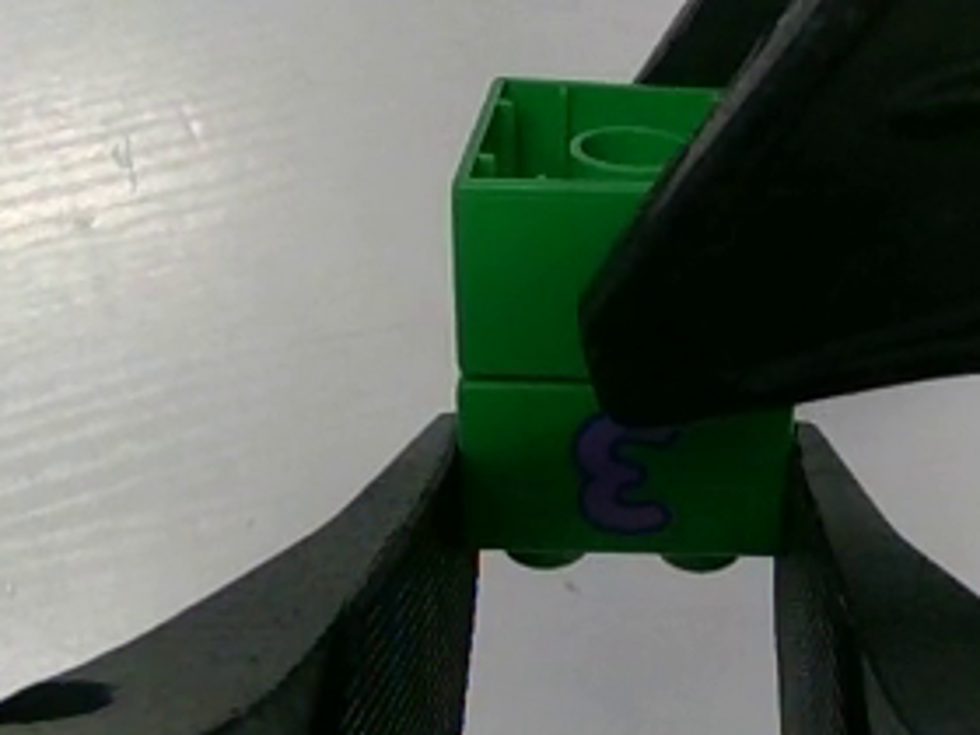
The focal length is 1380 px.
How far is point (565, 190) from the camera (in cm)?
11.7
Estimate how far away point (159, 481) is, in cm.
31.7
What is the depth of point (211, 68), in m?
0.322
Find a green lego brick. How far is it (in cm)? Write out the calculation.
Location: (530, 271)
Endpoints: (461, 173), (609, 243)
Apparent size = √((609 - 461)² + (243 - 173)²) = 164 px
Actual size ≈ 1.4 cm
Distance from the camera = focal length × actual size / apparent size = 1380 × 1.4 / 164 = 11.8 cm
